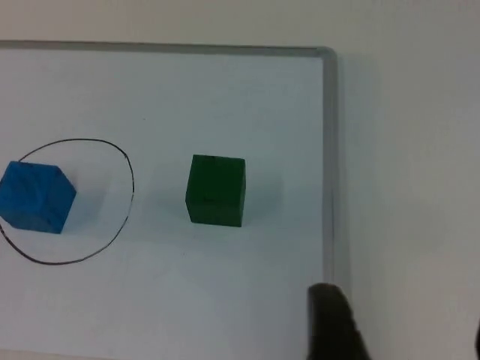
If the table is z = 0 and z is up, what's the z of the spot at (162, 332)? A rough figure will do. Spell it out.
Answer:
zero centimetres
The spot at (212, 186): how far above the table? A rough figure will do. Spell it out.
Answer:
six centimetres
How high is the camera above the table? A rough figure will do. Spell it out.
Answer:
forty-one centimetres
